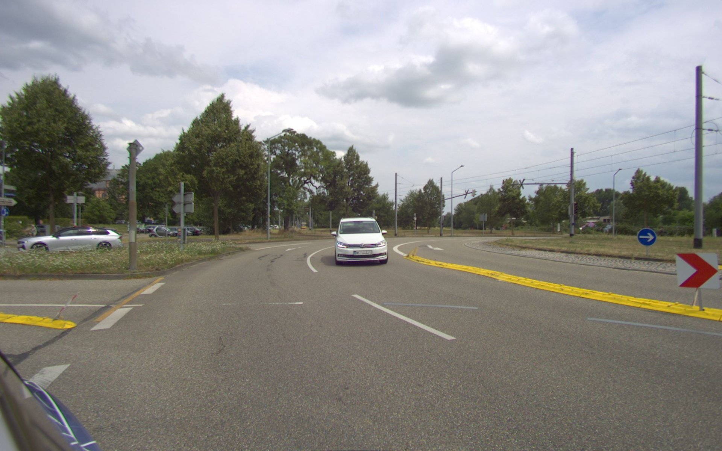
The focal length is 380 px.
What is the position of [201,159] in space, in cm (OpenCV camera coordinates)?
(-1196, -486, 2914)

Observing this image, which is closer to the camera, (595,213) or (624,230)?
(595,213)

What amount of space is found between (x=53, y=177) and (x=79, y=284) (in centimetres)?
2433

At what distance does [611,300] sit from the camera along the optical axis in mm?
6731

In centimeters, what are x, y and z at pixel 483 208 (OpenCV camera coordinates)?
(2363, -294, 6951)

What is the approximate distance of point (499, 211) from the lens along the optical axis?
198 ft

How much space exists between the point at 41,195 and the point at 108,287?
24.9 m

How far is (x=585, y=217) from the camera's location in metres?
61.1

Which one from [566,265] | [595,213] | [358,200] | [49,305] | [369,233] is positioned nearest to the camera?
[49,305]

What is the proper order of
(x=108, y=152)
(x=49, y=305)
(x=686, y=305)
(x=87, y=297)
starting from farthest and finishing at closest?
(x=108, y=152) > (x=87, y=297) > (x=49, y=305) > (x=686, y=305)

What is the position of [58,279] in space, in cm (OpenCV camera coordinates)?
(-808, 146, 1019)

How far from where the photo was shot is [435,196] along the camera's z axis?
2610 inches

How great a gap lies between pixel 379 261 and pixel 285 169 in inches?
1677

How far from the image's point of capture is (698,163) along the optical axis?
18.2 meters

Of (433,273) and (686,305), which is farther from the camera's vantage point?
(433,273)

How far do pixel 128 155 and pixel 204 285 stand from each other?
15.5 feet

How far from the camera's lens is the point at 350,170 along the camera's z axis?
4693 centimetres

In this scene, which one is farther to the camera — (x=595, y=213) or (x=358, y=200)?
(x=595, y=213)

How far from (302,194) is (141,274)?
36627mm

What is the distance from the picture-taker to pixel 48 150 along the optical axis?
84.9ft

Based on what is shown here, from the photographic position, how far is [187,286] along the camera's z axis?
9.92 meters

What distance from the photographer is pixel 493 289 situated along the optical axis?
838 centimetres

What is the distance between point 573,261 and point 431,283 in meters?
7.35
